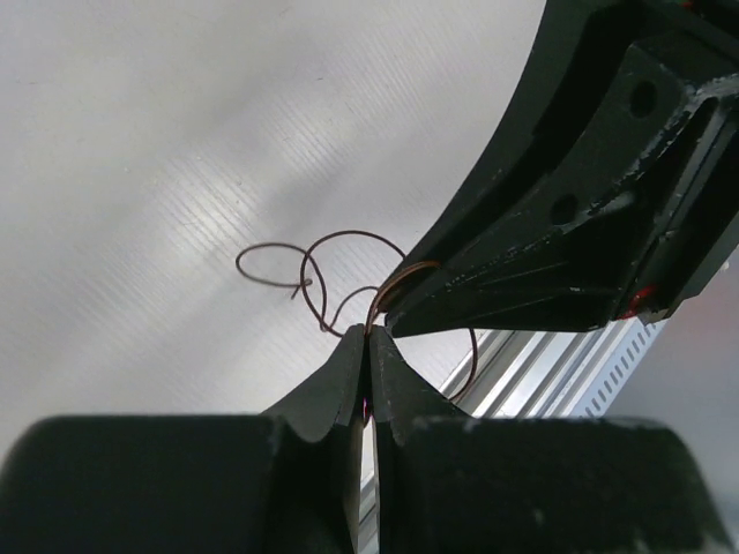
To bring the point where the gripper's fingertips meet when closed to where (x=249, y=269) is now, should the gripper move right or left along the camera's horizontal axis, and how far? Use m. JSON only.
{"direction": "left", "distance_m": 0.064}

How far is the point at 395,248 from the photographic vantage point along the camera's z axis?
0.324 meters

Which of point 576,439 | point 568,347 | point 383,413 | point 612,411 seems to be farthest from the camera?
point 612,411

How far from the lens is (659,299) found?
0.475 feet

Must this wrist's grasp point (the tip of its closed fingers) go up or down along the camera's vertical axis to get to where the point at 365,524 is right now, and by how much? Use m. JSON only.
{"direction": "down", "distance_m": 0.025}

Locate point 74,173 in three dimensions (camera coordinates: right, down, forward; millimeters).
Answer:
(-149, -64, 241)

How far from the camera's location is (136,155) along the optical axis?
9.90 inches

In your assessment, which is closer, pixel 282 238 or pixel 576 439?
pixel 576 439

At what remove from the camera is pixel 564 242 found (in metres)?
0.136

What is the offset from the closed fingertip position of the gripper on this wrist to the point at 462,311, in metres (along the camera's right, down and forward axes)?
(0.040, -0.010, 0.013)

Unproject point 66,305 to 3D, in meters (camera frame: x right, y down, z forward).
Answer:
(-0.155, 0.007, 0.245)

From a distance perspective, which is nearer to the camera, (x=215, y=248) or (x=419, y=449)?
(x=419, y=449)

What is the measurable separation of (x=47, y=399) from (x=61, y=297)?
5.6 cm

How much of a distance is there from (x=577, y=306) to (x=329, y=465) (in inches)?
5.65

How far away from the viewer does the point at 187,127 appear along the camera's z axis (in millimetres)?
261

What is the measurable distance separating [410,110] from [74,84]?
0.204 metres

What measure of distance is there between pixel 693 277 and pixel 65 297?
283 millimetres

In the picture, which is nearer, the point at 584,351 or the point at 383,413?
the point at 383,413

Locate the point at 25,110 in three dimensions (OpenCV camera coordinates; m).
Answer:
(-0.166, -0.093, 0.230)

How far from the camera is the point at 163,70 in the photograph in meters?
0.253

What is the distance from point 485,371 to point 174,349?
0.241m

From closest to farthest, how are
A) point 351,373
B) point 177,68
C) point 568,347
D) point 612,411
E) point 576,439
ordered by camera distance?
point 576,439
point 351,373
point 177,68
point 568,347
point 612,411

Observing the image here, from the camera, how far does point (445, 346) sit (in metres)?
0.352

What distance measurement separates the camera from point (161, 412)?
270mm

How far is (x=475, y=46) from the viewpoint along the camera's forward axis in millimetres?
335

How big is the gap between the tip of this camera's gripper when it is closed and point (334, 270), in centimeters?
16.0

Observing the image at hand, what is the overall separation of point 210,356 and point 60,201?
0.117 metres
